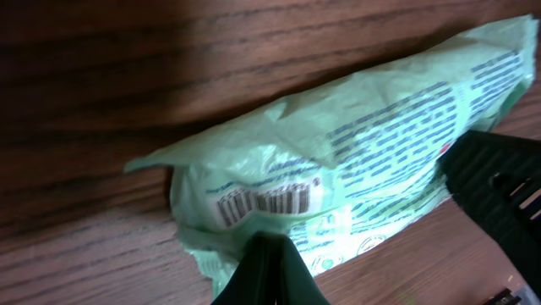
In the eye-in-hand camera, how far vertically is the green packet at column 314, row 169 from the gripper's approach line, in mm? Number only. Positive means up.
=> 37
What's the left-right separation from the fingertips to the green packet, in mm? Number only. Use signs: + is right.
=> 12
